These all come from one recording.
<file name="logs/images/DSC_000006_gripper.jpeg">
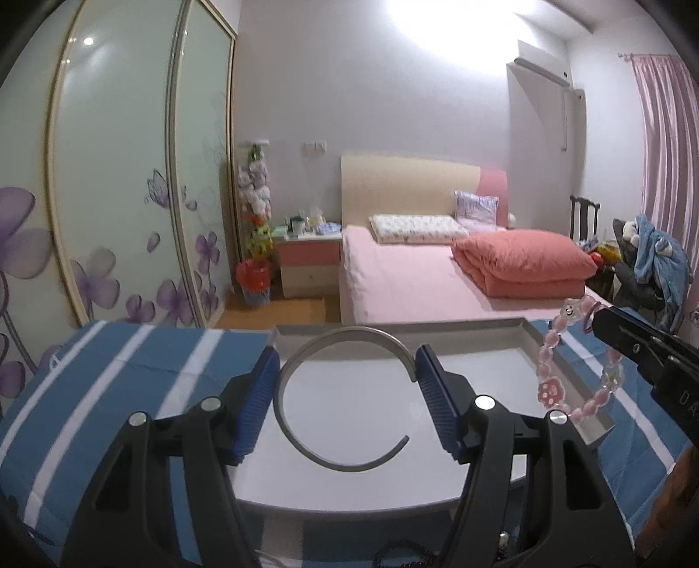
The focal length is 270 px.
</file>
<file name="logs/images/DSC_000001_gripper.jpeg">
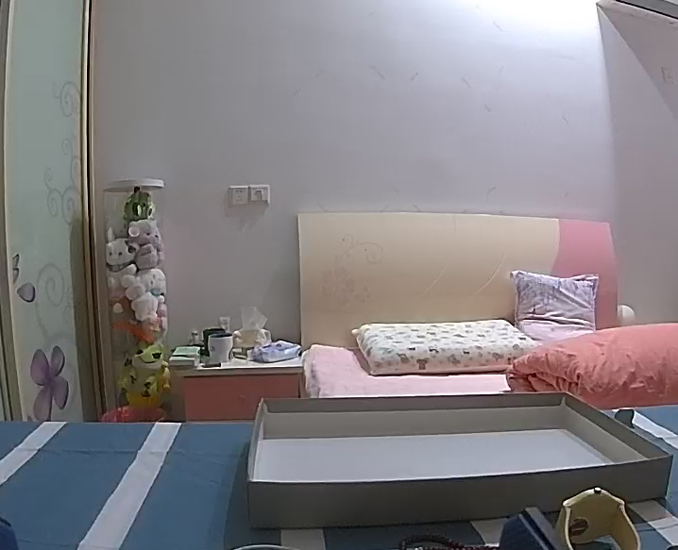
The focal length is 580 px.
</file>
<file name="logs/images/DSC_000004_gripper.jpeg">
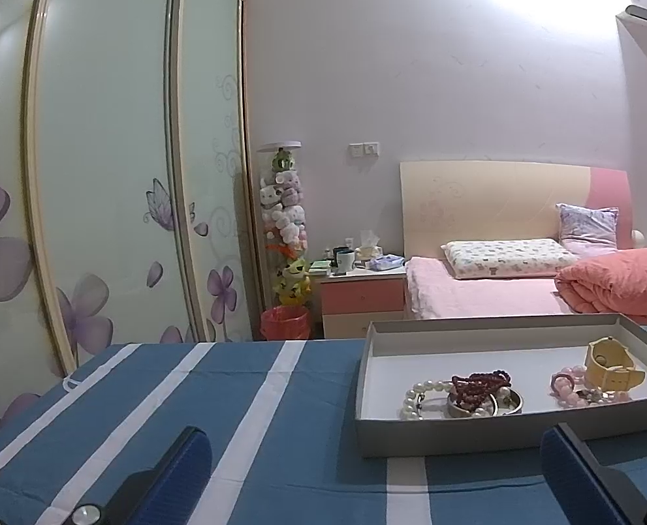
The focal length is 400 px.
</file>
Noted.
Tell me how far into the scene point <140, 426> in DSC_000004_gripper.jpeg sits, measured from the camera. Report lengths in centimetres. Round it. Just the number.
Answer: 34
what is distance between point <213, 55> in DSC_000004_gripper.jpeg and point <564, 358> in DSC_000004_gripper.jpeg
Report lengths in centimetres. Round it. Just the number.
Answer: 204
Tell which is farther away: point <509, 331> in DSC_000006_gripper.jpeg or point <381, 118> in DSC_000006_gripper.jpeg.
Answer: point <381, 118> in DSC_000006_gripper.jpeg
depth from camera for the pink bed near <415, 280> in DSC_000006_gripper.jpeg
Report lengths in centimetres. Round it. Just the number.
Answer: 124
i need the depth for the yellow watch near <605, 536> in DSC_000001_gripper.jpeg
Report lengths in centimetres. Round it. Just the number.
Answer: 33
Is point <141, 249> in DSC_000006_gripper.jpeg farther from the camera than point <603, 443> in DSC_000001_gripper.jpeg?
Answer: Yep
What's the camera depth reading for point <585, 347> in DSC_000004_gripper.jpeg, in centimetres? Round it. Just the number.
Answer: 39
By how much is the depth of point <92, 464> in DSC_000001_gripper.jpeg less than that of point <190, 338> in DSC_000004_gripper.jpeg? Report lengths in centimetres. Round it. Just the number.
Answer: 113
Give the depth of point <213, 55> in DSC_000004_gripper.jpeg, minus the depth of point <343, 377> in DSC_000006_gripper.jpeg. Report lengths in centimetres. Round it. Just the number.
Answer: 154
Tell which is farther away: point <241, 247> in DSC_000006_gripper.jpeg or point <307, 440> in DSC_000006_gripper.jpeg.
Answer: point <241, 247> in DSC_000006_gripper.jpeg
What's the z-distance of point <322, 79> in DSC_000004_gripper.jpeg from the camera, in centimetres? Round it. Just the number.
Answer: 221
